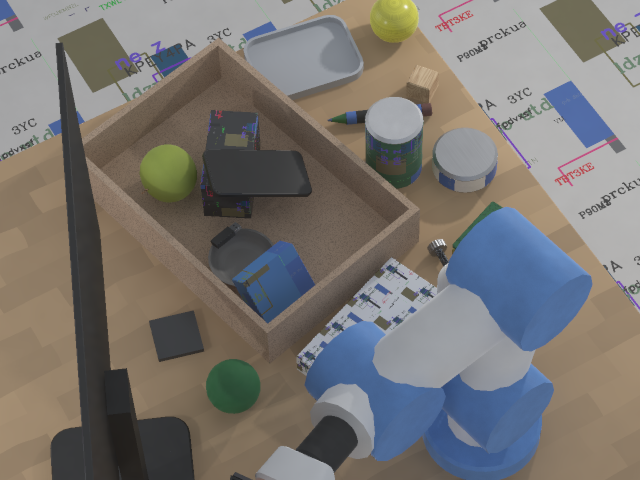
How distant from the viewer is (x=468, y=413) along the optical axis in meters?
2.49

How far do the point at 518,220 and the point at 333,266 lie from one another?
435 mm

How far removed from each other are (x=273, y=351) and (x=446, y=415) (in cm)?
23.2

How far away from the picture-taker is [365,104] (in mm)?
2901

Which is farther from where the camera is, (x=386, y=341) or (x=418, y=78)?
(x=418, y=78)

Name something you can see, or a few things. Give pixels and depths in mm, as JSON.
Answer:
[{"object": "tray", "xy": [306, 56], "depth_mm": 2944}, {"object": "phone", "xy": [256, 173], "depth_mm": 2748}]

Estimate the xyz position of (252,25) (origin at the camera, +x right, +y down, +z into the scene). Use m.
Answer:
(-0.117, -0.373, 3.761)

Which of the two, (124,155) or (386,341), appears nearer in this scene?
(386,341)

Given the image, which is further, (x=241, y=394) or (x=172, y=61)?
(x=172, y=61)

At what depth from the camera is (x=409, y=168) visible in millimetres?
2791

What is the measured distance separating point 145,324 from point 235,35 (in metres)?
1.13

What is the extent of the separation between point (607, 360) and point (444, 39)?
1173 mm

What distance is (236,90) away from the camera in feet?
9.55

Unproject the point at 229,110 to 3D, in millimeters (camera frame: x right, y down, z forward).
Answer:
(-121, -173, 2897)

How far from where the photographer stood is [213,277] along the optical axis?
2.67 m

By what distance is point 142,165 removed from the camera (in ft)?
9.13

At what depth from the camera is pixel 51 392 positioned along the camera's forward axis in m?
2.67

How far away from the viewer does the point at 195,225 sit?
279.9 cm
